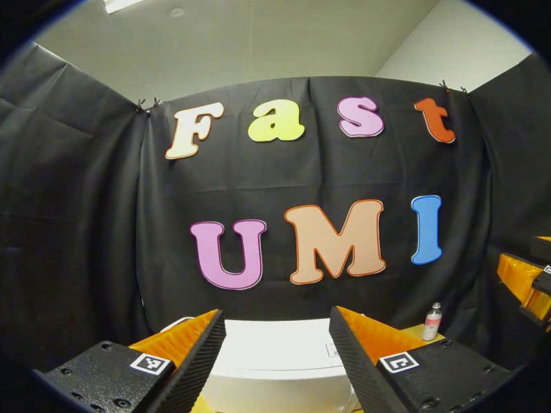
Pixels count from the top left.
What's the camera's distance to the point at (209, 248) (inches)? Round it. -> About 32 inches.
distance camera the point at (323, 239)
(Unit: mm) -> About 764 millimetres.
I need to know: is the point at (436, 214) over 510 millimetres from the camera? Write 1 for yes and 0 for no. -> 1
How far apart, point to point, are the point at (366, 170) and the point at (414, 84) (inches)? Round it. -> About 28 inches.
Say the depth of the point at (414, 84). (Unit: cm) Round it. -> About 81 centimetres.
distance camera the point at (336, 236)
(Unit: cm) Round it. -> About 76 centimetres.
